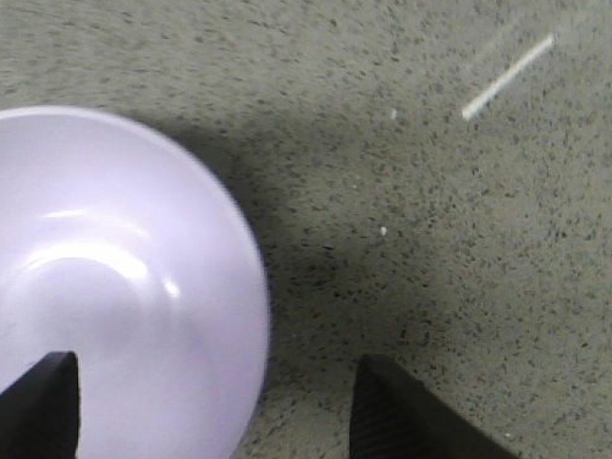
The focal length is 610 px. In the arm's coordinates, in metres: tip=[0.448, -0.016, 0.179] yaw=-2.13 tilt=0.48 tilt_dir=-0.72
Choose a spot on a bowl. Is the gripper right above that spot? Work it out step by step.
Bowl: pixel (32, 232)
Spot straight below the gripper: (194, 360)
Gap right in the image ~ -0.059 m
Gap up in the image ~ 0.044 m
Image right, in the arm's axes = (cos(yaw), sin(yaw)) = (cos(-2.13), sin(-2.13)) = (-0.531, -0.848)
Image up, in the arm's axes = (-sin(yaw), cos(yaw)) = (0.848, -0.531)
Move = gap right * image right + gap up * image up = -0.059 * (-0.531, -0.848) + 0.044 * (0.848, -0.531) = (0.069, 0.027) m
Goal = tip + move = (0.448, -0.016) + (0.069, 0.027) = (0.517, 0.011) m
Distance to move = sqrt(0.069**2 + 0.027**2) = 0.074 m
Lined up (within 0.02 m)? 0.074 >= 0.02, so no
